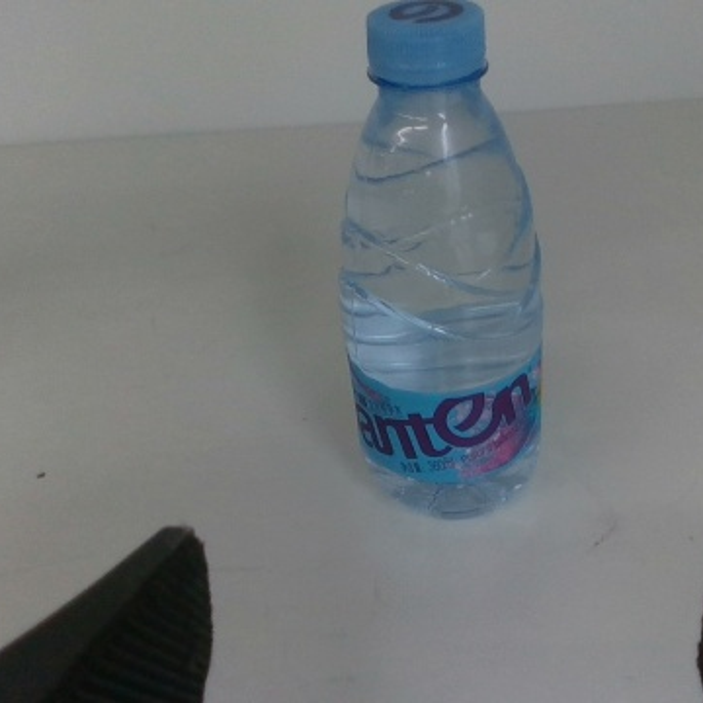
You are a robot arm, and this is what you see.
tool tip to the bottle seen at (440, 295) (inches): 5.9
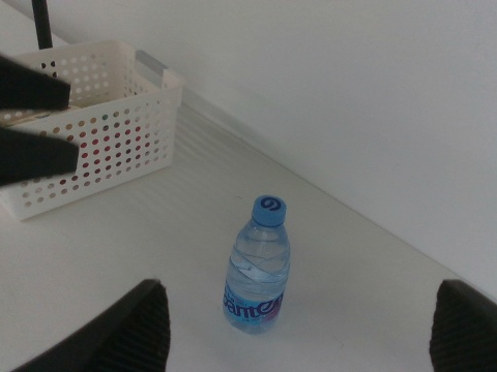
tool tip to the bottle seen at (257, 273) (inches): 13.3
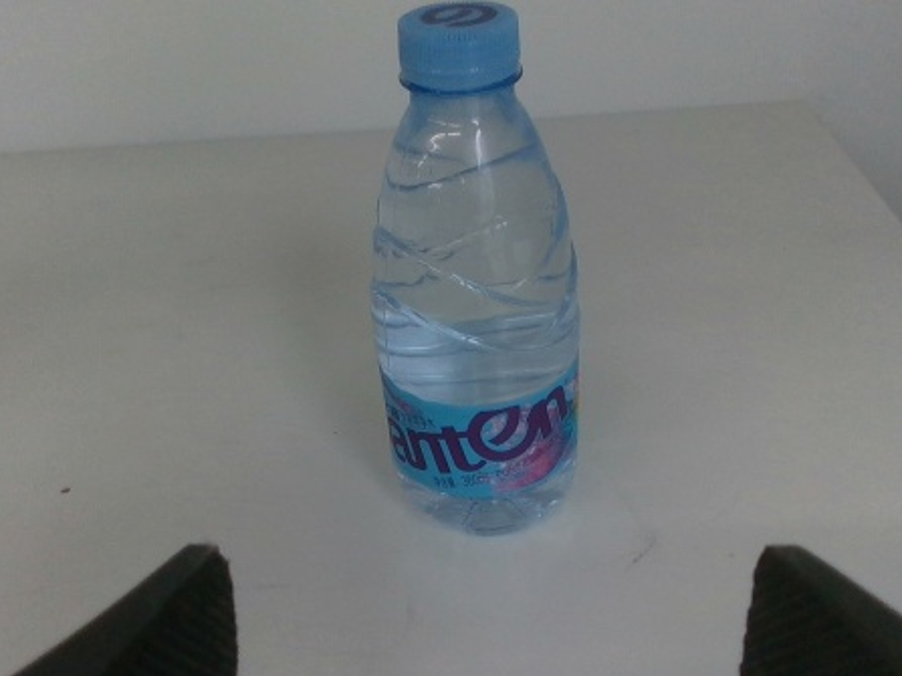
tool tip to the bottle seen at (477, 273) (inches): 5.9
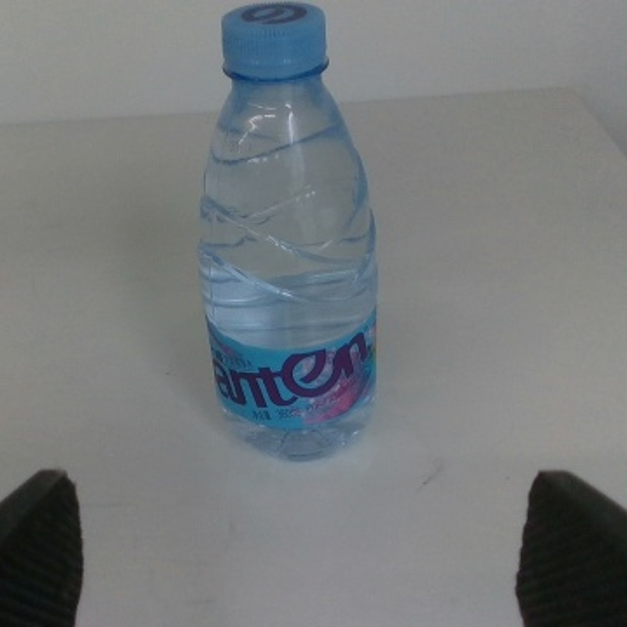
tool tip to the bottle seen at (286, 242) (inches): 5.9
